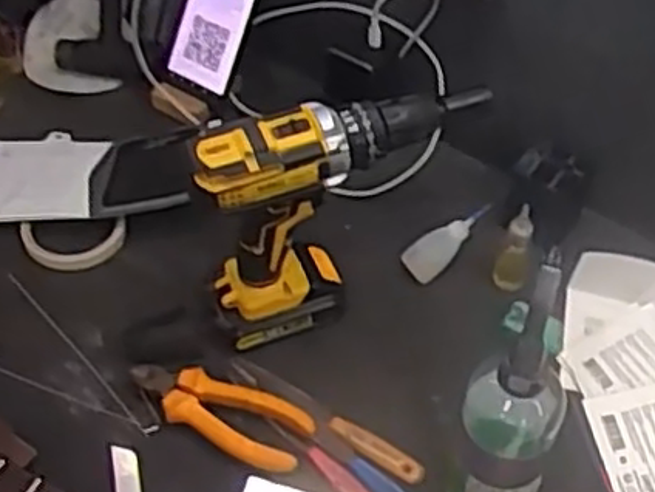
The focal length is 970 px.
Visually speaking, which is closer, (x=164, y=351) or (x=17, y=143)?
(x=164, y=351)

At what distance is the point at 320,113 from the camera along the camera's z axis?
0.69m

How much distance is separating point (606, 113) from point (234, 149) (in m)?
0.33

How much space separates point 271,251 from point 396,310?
15.4cm

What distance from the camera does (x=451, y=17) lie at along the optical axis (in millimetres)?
839

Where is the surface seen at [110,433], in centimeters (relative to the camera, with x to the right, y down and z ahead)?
(-16.7, 14.5, 75.7)

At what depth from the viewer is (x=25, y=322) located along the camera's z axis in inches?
32.27

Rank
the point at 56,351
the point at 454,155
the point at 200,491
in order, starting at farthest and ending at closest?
the point at 454,155 → the point at 56,351 → the point at 200,491

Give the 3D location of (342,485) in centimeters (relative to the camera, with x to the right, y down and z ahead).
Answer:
(1.1, 18.2, 73.4)

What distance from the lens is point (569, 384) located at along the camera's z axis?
753 mm

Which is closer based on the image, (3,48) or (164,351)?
(164,351)

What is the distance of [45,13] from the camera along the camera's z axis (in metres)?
1.00

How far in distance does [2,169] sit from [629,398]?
0.59 metres

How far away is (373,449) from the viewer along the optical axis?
2.457 ft

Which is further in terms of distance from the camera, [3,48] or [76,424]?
[3,48]

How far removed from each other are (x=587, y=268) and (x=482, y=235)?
0.10 metres

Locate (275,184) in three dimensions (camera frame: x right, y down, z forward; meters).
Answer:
(-0.036, -0.042, 0.680)

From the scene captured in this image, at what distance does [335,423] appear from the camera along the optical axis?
758 millimetres

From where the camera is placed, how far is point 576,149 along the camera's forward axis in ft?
2.72

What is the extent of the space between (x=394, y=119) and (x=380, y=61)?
0.14 metres

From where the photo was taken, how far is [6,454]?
0.68 metres

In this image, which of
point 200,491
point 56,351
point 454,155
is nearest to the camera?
point 200,491

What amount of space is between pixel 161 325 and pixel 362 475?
0.680 ft
